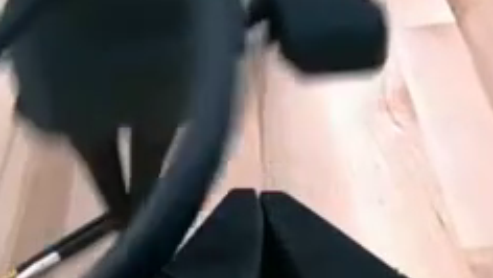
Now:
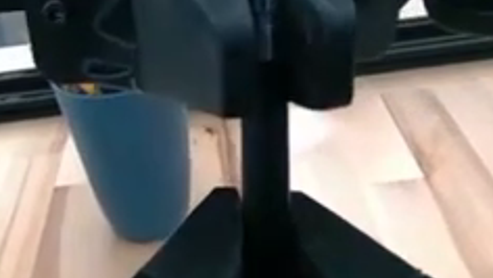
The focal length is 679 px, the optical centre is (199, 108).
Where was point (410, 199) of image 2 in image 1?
[440, 42]
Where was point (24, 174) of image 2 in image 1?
hidden
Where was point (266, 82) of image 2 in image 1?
moved
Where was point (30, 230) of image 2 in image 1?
hidden
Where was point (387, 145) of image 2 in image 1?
out of view
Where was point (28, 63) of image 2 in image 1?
out of view
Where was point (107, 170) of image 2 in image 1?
hidden
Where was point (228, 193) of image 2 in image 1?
on the gripper
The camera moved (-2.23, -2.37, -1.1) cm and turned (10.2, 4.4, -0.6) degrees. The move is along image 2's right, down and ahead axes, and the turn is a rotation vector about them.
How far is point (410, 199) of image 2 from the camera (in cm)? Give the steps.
Same point in image 1: (440, 42)
Lens distortion: small
Corrected for the turn = (440, 42) rotated by (-10.2, -4.4, 0.6) degrees = (382, 166)
Shift in y = 166 - 199 = -33 px
Pixels from centre = 166 - 108 = 58 px
Depth = (focal length × move down - pixels from centre × move ahead) / shift = (679 × (-2.37) - 58 × (-1.1)) / (-33) = (-1609.23 - (-63.8)) / (-33) = -1545.43 / (-33) = 46.8 cm
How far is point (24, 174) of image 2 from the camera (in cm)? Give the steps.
Same point in image 1: hidden, so can't triangulate
Depth ≈ 56.0 cm
